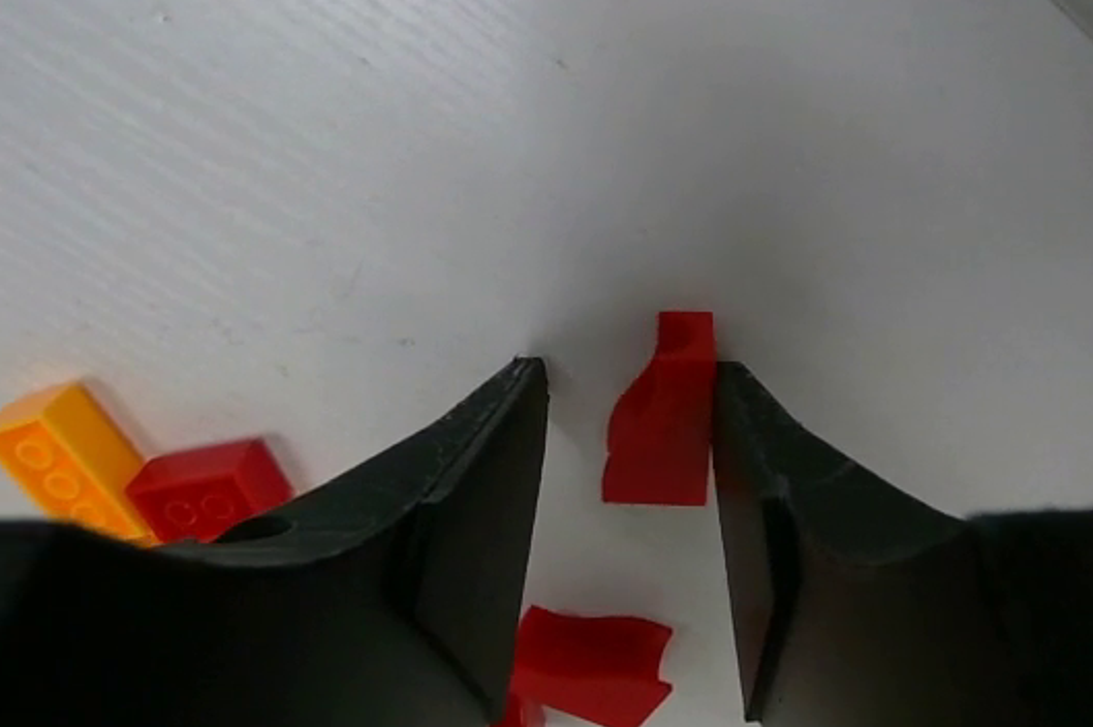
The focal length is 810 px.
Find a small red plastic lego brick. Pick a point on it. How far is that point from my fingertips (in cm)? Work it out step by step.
Where the fingertips would meet: at (620, 378), depth ≈ 14.9 cm
Small red plastic lego brick: at (589, 670), depth ≈ 17.2 cm
Ahead = object depth - fingertip depth = 17.2 - 14.9 = 2.3 cm
Right of the fingertips ≈ -0.8 cm
Down from the fingertips ≈ 6.5 cm
Distance = √(ahead² + right² + down²) = √(2.3² + (-0.8)² + 6.5²) = 6.9 cm
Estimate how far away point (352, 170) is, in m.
0.131
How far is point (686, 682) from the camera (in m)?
0.192
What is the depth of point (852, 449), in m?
0.158
